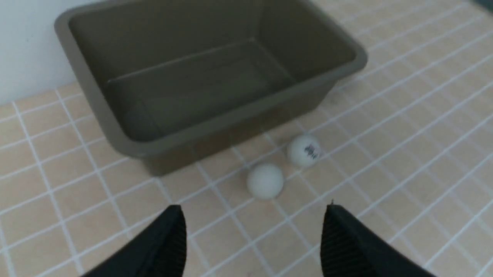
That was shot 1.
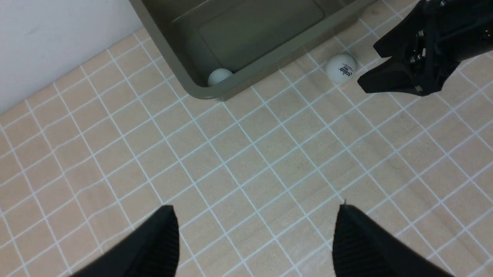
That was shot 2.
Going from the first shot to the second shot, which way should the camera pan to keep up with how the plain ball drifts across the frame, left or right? Right.
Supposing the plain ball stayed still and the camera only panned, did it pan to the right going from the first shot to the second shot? No.
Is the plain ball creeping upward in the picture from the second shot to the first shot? No.
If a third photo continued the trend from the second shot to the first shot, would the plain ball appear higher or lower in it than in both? Lower.
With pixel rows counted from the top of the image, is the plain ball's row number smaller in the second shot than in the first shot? Yes.
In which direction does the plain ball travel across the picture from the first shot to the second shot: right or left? Right.
